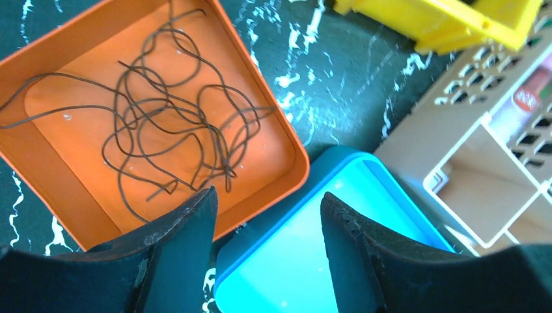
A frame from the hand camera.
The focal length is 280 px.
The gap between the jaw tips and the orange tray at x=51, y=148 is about 8.4 inches.
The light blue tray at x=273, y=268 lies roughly 6.9 inches from the fingertips.
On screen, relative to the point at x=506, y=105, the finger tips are lower.
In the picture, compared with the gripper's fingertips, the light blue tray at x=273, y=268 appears lower.
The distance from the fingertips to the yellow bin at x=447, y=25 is 7.7 inches.
